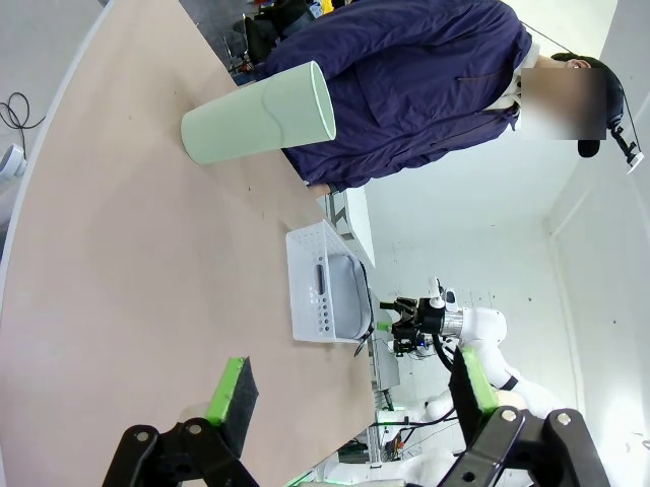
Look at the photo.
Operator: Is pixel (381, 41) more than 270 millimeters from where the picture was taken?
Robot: Yes.
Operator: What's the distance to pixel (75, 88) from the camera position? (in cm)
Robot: Looks like 22.6 centimeters.
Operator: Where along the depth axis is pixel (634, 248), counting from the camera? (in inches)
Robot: I'd say 77.6 inches.
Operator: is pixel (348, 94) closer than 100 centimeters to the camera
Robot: Yes.
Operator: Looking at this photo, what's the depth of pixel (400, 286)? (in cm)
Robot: Roughly 365.0 centimeters from the viewpoint.
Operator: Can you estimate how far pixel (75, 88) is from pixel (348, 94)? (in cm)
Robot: Just about 60.6 centimeters.
